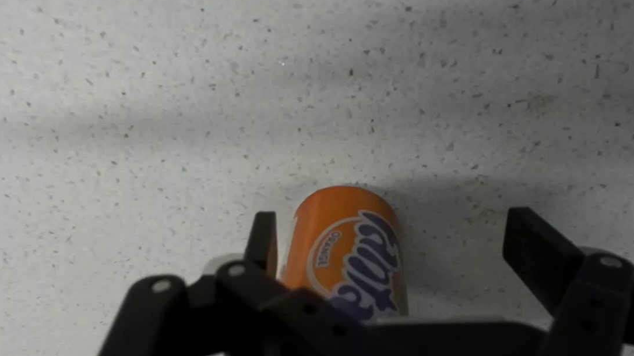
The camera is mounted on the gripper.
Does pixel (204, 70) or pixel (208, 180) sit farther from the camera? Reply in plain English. The more distant is pixel (208, 180).
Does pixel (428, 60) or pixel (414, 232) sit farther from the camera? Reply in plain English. The more distant is pixel (414, 232).
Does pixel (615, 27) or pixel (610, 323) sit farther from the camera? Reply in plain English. The more distant is pixel (615, 27).
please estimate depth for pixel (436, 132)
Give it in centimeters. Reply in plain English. I'd estimate 19.1 centimetres.
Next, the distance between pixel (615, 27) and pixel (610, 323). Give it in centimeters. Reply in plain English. Roughly 12.3 centimetres.
